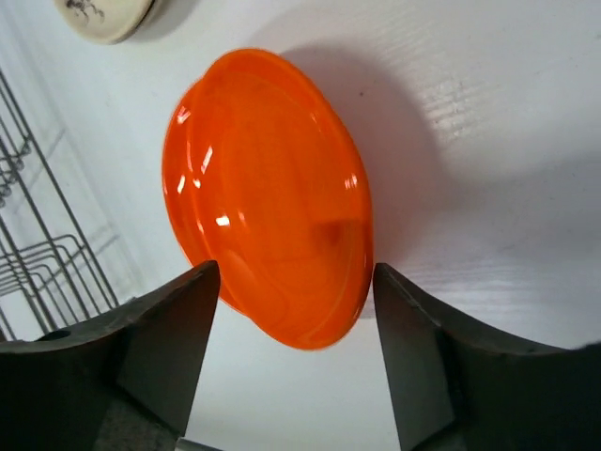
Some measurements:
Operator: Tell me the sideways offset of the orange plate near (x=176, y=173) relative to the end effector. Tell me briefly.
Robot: 7.1 centimetres to the left or so.
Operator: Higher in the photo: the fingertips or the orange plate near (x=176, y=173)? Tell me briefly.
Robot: In the photo, the orange plate near (x=176, y=173) appears higher than the fingertips.
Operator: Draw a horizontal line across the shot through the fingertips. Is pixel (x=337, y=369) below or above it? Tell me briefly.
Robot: In the shot, pixel (x=337, y=369) is below the fingertips.
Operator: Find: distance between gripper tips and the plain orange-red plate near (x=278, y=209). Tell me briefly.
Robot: Approximately 4.8 centimetres.
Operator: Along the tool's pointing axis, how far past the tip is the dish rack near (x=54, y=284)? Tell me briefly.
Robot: The dish rack: 14.0 centimetres.
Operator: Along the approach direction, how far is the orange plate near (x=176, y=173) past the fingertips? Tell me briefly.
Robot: 8.4 centimetres or so.
